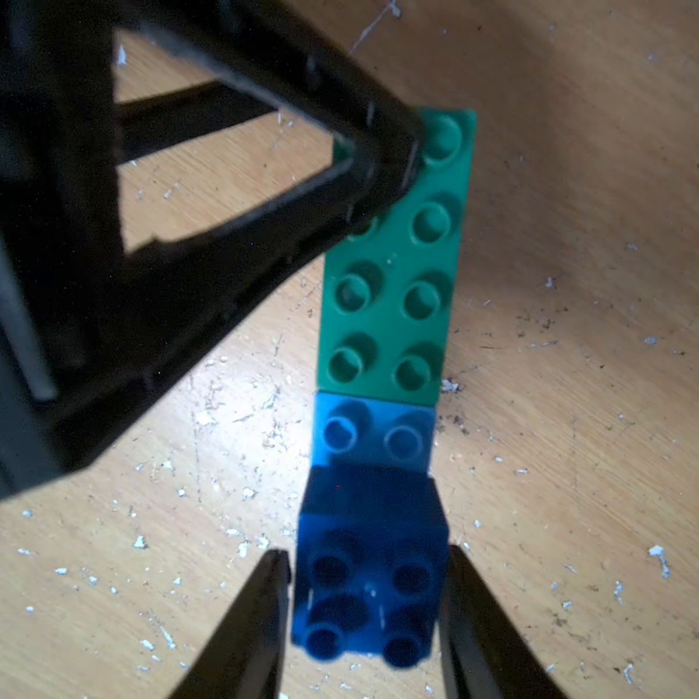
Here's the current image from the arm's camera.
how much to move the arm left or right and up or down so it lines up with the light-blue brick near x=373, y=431 Right by 0.2in / up by 1.0in
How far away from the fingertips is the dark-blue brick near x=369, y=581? 0.5in
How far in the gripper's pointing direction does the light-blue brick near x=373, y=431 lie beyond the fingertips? 0.6in
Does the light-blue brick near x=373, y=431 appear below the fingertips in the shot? No
